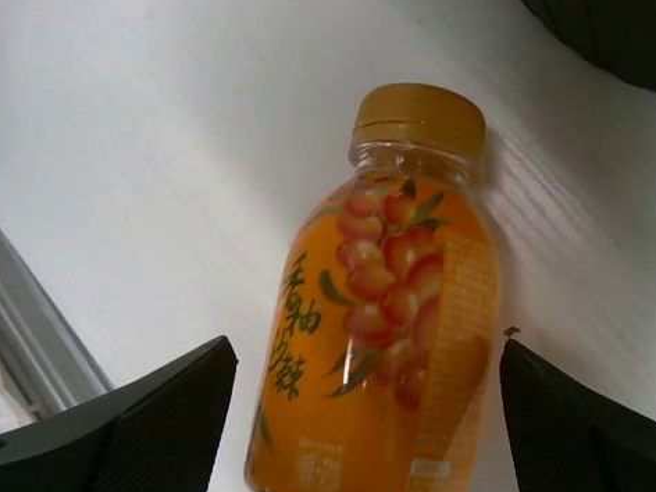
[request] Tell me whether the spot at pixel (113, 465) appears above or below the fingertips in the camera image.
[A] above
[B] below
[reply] [B]
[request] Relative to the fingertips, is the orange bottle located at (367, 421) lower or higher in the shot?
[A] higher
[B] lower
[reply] [B]
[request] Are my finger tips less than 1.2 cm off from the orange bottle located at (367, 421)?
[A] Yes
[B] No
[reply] [B]
